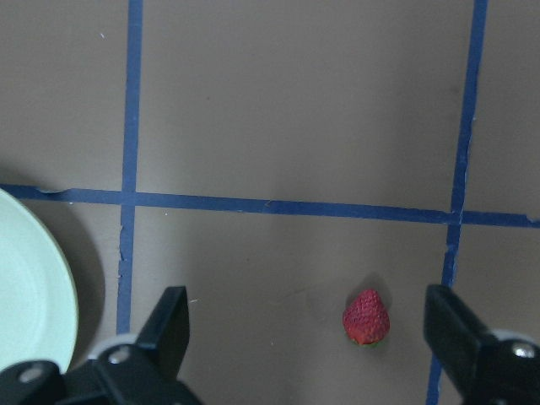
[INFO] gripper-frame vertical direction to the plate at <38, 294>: Down.
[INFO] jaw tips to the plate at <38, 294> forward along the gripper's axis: 106 millimetres.
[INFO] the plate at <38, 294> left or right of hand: Left.
